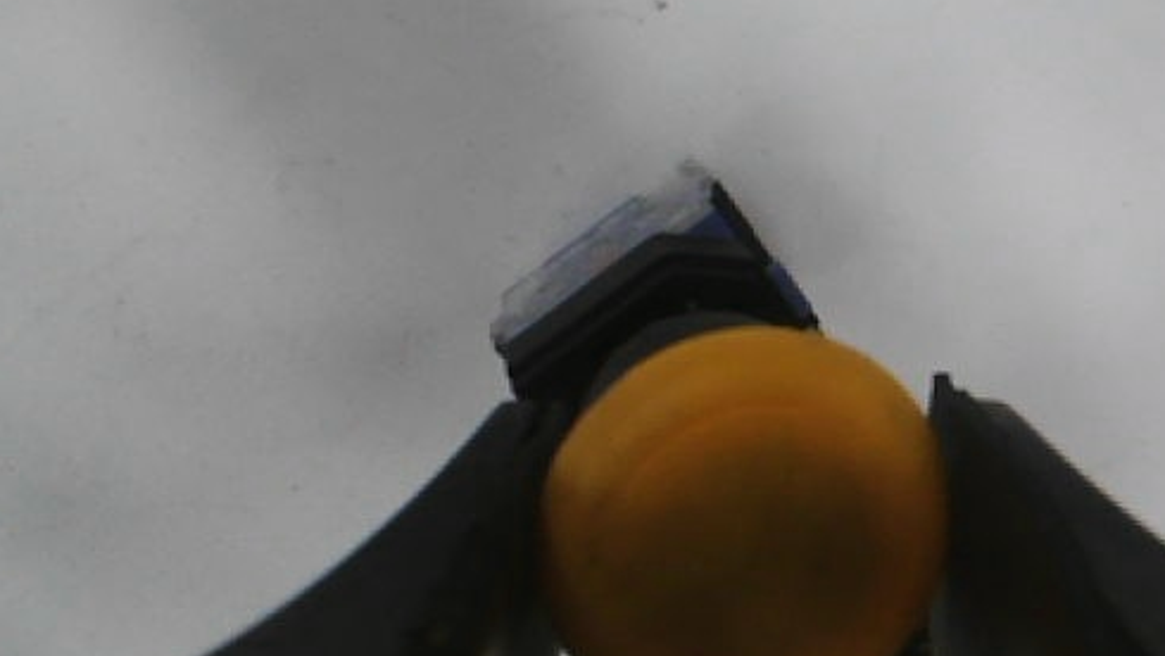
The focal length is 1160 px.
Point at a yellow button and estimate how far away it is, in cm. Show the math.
Pixel: (745, 505)
Opposite edges: (543, 528), (945, 528)
Span in the image = 945 - 543 = 402 px
True span ≈ 3.7 cm
Depth = focal length × true span / span in the image = 1160 × 3.7 / 402 = 10.7 cm
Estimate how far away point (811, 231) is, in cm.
17.9
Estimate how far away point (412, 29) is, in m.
0.158
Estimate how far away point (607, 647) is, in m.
0.103
